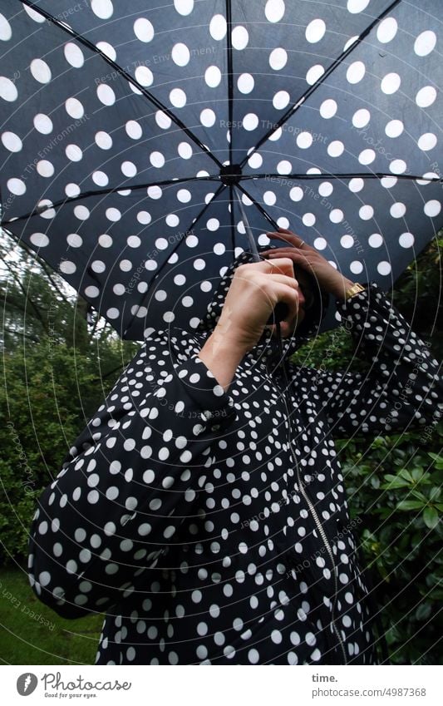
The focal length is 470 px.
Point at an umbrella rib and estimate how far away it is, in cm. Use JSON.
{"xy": [171, 254], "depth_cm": 82.9}
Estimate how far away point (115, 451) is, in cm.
48.6
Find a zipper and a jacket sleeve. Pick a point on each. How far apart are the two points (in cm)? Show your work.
Zipper: at (312, 506), depth ~ 67.5 cm
Jacket sleeve: at (126, 481), depth ~ 47.8 cm
Gap across the image ~ 24.4 cm
Depth gap = 67.5 - 47.8 = 19.7 cm
Total distance = sqrt(gap across the image**2 + depth gap**2) = sqrt(24.4**2 + 19.7**2) = 31.4 cm
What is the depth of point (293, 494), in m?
0.66
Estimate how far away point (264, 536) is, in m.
0.60
